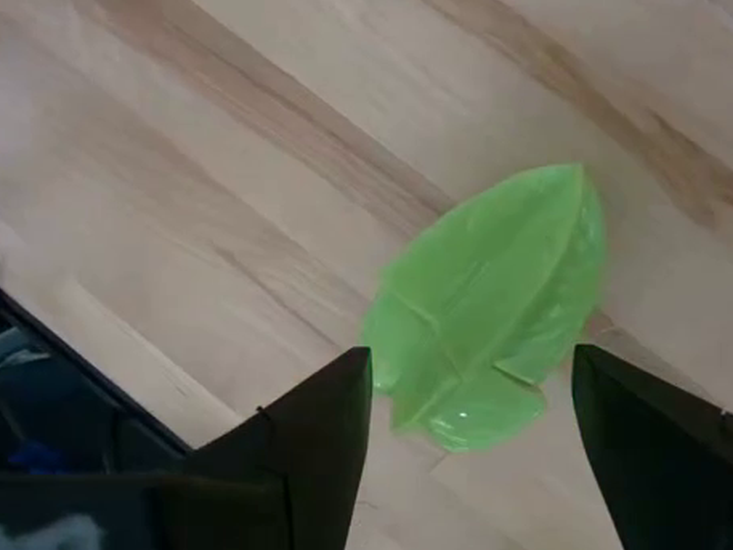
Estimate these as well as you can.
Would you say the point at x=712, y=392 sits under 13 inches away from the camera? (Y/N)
Y
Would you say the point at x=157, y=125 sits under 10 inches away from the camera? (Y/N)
Y
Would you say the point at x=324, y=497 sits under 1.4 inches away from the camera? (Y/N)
N
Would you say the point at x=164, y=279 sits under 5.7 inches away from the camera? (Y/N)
N
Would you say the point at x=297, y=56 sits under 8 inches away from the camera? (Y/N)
Y
